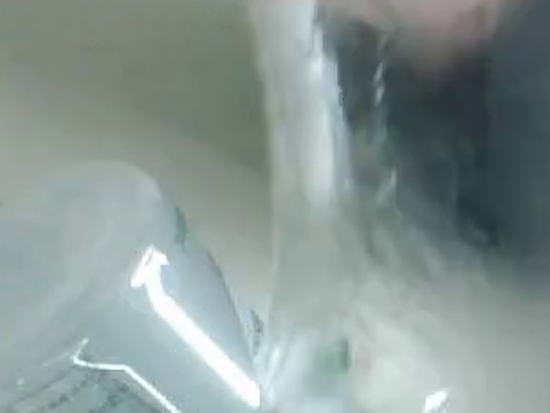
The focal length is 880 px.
What depth does the camera see the surface at <215, 74> at, in millimetres? 293 mm or so.
Now find how far the surface at <159, 82> is from the surface at <110, 29>. Report lengths in millimetres. I get 22 mm.
Which of the surface at <249, 100> and the surface at <98, 101> is the camera farther from? I think the surface at <249, 100>.
What's the 3D distance the surface at <44, 143> to the surface at <98, 101>, in millimetres? About 22 mm.
How do the surface at <247, 35> and the surface at <110, 29> compare, which is closer to the camera? The surface at <110, 29>, it seems.
Please report the distance between the lens and the surface at <44, 143>. Report lengths in millimetres. Depth: 244 mm.
